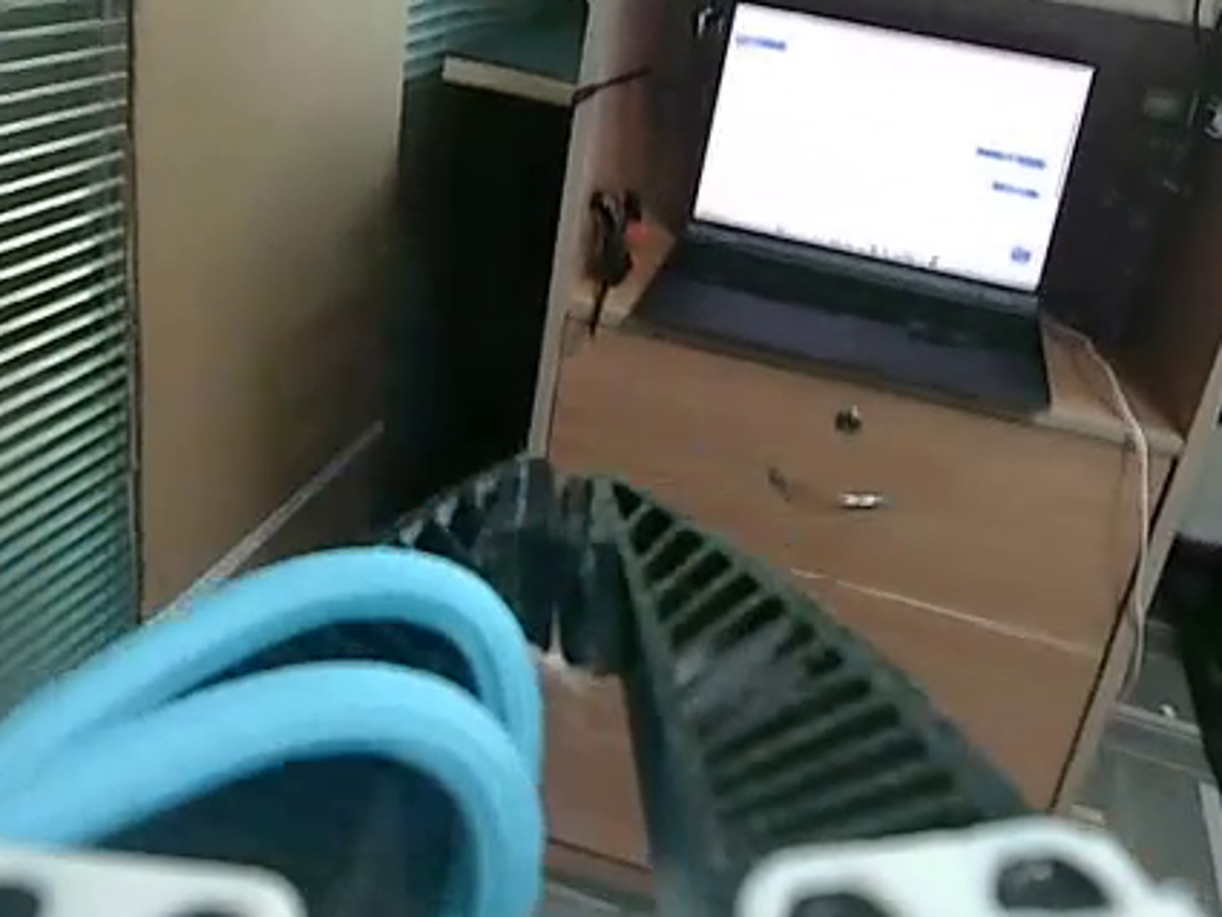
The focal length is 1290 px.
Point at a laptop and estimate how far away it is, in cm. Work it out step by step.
Location: (884, 165)
Edge pixels: (702, 169), (1051, 239)
Size in the image = √((1051 − 702)² + (239 − 169)²) = 356 px
True size ≈ 41.6 cm
Distance = focal length × true size / size in the image = 1290 × 41.6 / 356 = 150.7 cm
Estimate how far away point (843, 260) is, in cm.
155.6
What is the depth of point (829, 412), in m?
1.28
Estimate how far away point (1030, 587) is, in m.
1.32
